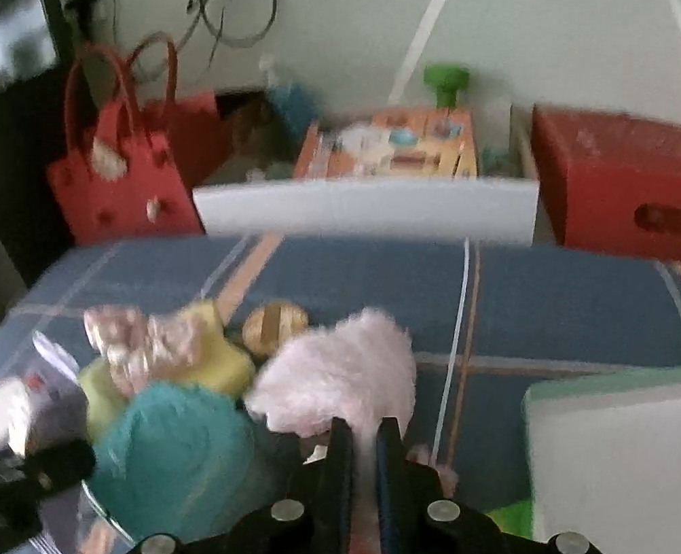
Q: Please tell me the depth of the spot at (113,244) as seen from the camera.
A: 20.6 in.
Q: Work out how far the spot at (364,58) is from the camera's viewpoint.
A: 25.2 in.
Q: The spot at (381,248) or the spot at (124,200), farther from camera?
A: The spot at (124,200).
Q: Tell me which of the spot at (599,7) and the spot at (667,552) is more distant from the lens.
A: The spot at (599,7).
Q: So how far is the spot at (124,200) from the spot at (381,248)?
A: 15.9 in.
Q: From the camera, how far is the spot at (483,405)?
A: 9.8 in.
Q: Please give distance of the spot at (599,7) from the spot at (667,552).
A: 27.9 in.
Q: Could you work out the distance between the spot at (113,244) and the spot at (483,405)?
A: 20.1 in.
